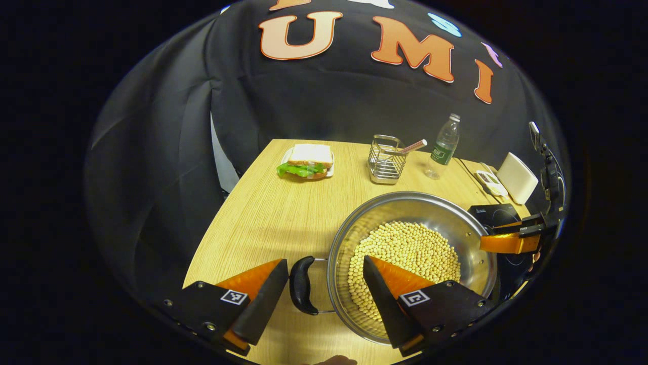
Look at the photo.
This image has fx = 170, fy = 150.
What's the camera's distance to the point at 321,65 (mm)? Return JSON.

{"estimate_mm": 433}

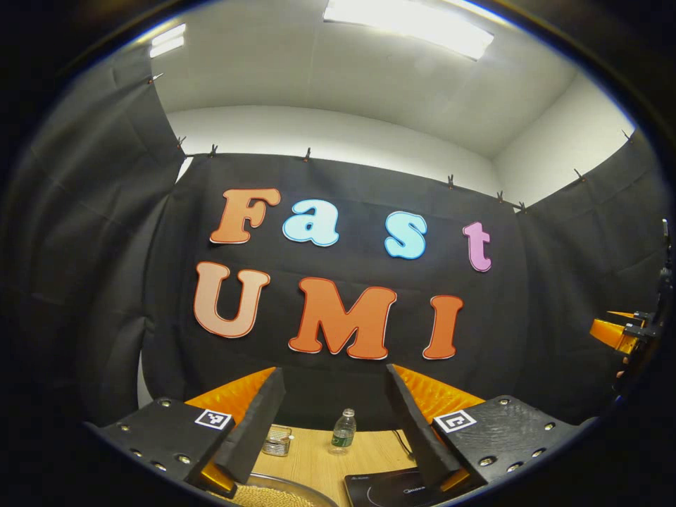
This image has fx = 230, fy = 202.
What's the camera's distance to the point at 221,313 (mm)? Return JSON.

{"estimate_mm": 764}

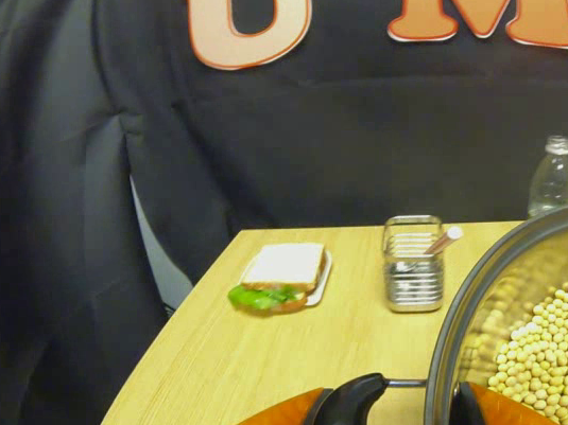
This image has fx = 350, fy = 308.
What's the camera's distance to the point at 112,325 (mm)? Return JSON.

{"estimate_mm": 711}

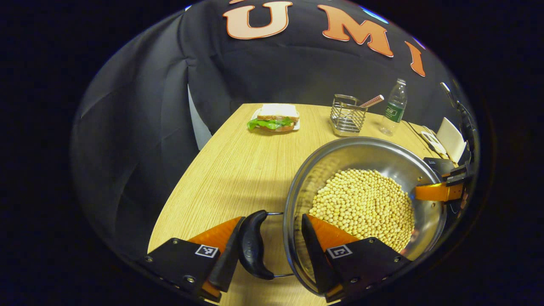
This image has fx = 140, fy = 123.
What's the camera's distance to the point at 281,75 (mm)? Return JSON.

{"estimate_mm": 504}

